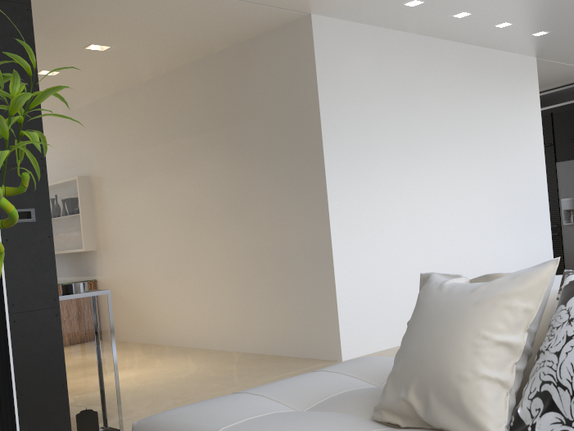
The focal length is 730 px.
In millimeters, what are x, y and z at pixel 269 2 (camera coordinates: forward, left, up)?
(5726, 137, 1651)

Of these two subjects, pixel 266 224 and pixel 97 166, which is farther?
pixel 97 166

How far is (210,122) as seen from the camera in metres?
7.14

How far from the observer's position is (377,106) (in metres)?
6.63

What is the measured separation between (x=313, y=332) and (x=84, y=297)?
266 cm

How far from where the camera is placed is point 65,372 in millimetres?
3890

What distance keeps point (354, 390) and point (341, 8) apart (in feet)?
13.3

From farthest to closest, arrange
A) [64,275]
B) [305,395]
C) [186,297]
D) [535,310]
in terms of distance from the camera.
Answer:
[64,275], [186,297], [305,395], [535,310]

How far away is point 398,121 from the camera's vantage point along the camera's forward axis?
22.4ft

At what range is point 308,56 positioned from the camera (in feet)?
20.2

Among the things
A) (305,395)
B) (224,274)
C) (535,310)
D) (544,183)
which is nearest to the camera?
(535,310)

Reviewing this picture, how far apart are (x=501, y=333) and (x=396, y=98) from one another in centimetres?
502

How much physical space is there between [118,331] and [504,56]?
215 inches

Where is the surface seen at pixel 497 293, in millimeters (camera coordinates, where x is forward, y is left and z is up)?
(2095, -600, -224)

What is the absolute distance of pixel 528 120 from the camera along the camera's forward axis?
8544 millimetres

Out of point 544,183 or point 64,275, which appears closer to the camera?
point 544,183

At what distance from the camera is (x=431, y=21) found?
266 inches

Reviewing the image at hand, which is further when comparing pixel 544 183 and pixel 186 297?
pixel 544 183

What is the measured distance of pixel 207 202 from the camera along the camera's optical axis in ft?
23.8

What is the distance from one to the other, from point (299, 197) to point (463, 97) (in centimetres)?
240

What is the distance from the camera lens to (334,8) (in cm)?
605

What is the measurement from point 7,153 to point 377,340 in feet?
17.5

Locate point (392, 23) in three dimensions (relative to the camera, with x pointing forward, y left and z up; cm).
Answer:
(667, -95, 172)
